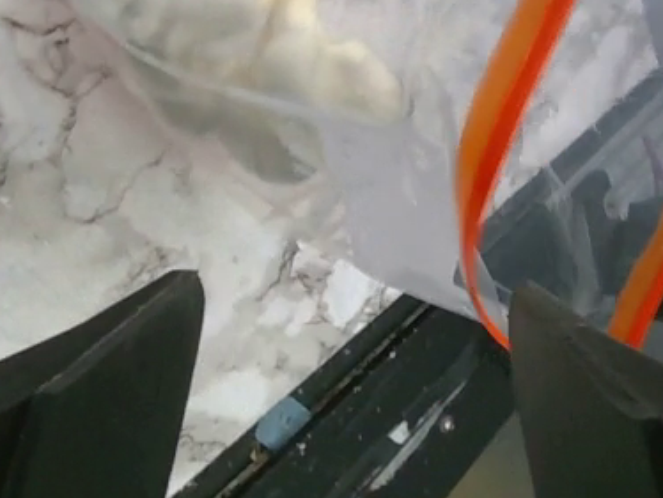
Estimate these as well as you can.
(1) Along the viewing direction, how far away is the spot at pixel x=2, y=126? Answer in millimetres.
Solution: 317 millimeters.
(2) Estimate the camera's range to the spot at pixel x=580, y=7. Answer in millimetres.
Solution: 606 millimeters.
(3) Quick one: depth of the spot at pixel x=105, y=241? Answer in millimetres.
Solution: 348 millimeters.
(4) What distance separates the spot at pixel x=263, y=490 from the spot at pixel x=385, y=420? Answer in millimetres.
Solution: 99 millimeters.
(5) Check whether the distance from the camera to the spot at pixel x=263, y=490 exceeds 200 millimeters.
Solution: Yes.
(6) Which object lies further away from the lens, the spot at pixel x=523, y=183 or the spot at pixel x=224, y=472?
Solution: The spot at pixel x=523, y=183.
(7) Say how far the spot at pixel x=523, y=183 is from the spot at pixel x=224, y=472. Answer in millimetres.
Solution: 324 millimeters.
